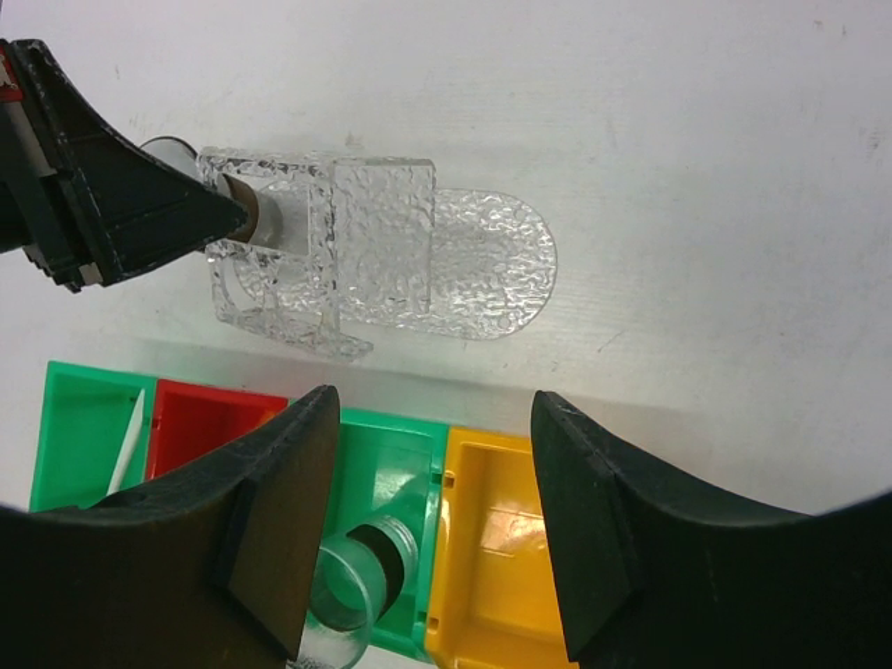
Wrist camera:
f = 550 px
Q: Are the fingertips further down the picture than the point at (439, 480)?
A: No
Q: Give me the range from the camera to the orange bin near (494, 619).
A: 408 millimeters
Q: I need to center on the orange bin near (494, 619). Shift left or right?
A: Right
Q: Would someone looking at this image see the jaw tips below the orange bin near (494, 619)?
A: No
